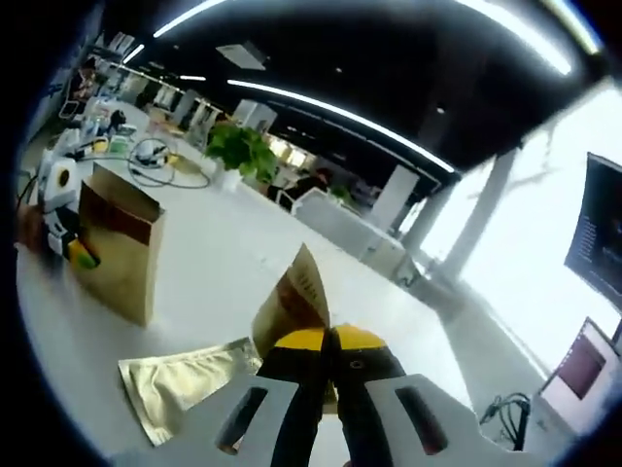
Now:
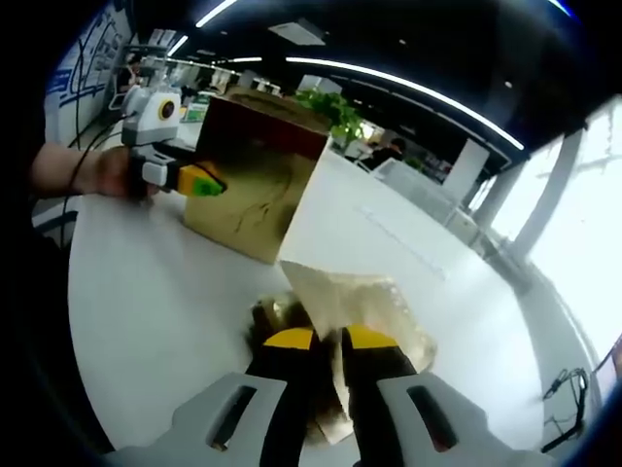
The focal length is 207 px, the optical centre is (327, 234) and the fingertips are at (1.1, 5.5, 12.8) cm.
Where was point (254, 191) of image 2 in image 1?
[116, 267]
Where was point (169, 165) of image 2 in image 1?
[63, 238]
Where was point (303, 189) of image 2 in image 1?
[145, 268]
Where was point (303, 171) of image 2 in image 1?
[142, 255]
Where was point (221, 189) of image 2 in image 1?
[94, 264]
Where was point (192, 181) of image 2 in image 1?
[77, 255]
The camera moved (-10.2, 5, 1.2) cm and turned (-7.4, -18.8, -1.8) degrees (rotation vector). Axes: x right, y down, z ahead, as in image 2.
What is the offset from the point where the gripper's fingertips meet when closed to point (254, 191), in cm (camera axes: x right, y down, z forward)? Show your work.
Match in image 1: (116, 267)
Lens distortion: too large to triangulate
Estimated depth ≈ 18.6 cm
Right of the camera ≈ -7.0 cm
Down from the camera ≈ -4.1 cm
From the fingertips = (right, down, depth) - fingertips = (-7.0, -4.1, 18.6) - (1.1, 5.5, 12.8) = (-8.1, -9.6, 5.8) cm
Between the fingers? no
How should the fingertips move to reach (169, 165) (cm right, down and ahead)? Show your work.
Match in image 1: (63, 238)
Lens distortion: too large to triangulate
Estimated depth ≈ 15.4 cm
Right of the camera ≈ -15.9 cm
Down from the camera ≈ -6.8 cm
From the fingertips = (right, down, depth) - fingertips = (-15.9, -6.8, 15.4) - (1.1, 5.5, 12.8) = (-17.0, -12.3, 2.6) cm
Between the fingers? no
